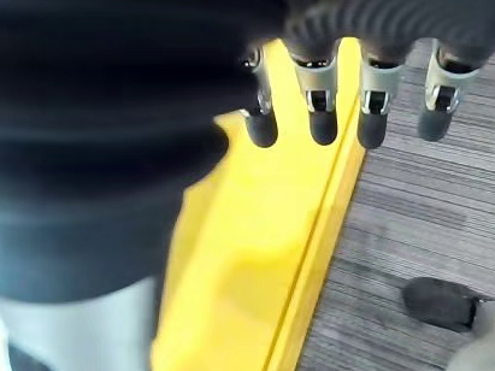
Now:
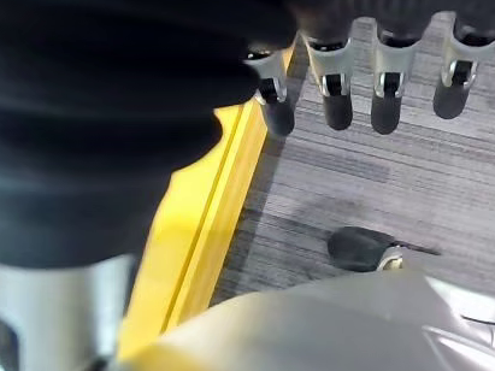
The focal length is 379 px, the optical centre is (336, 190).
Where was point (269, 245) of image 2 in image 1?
[341, 290]
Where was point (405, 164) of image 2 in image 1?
[482, 212]
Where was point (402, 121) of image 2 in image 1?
[478, 166]
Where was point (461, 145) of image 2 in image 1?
out of view
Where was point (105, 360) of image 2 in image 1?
on the gripper
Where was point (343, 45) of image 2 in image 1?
moved
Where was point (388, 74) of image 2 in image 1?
moved
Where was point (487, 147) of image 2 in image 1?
out of view
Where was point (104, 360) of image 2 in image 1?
on the gripper
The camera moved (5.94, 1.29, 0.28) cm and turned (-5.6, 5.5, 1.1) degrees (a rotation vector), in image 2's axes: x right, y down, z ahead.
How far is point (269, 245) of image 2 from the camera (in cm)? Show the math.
Same point in image 1: (341, 290)
Lens distortion: small
Corrected for the turn = (341, 290) rotated by (5.6, -5.5, -1.1) degrees = (306, 252)
Shift in x = 306 - 269 = 37 px
Pixels from centre = 306 - 336 = -30 px
Depth = (focal length * move right - pixels from centre * move ahead) / shift = (379 * 5.94 - (-30) * 0.28) / 37 = (2251.26 - (-8.4)) / 37 = 2259.66 / 37 = 61.1 cm
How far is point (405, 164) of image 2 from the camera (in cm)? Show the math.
Same point in image 1: (482, 212)
Lens distortion: small
Corrected for the turn = (482, 212) rotated by (5.6, -5.5, -1.1) degrees = (442, 172)
Shift in x = 442 - 405 = 37 px
Pixels from centre = 442 - 336 = 106 px
Depth = (focal length * move right - pixels from centre * move ahead) / shift = (379 * 5.94 - 106 * 0.28) / 37 = (2251.26 - 29.68) / 37 = 2221.58 / 37 = 60.0 cm
